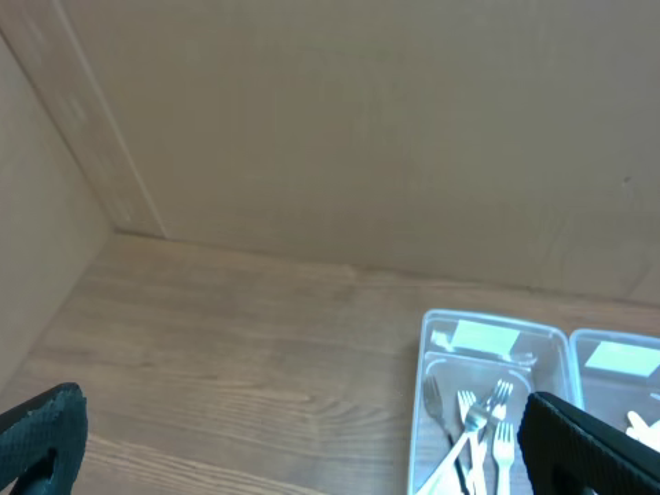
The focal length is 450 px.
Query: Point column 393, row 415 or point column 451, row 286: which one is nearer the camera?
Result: point column 393, row 415
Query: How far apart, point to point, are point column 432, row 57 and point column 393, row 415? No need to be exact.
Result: 470 millimetres
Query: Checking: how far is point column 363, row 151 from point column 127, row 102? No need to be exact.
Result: 346 millimetres
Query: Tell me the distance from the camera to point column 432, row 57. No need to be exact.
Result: 498 millimetres
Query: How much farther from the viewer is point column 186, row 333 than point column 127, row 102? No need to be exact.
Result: 107 millimetres
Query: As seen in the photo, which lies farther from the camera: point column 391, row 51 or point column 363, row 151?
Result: point column 363, row 151
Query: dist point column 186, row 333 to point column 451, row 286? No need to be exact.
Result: 457 millimetres
